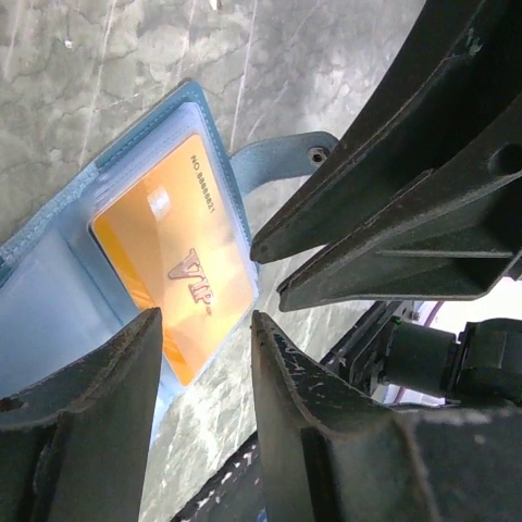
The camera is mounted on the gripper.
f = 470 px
the gold credit card at [173, 256] L-R distance from jaws ... 1.3 cm left
forward distance from the gripper tips along the gripper's pointing direction to the gold credit card at [173, 256] ... 2.9 cm
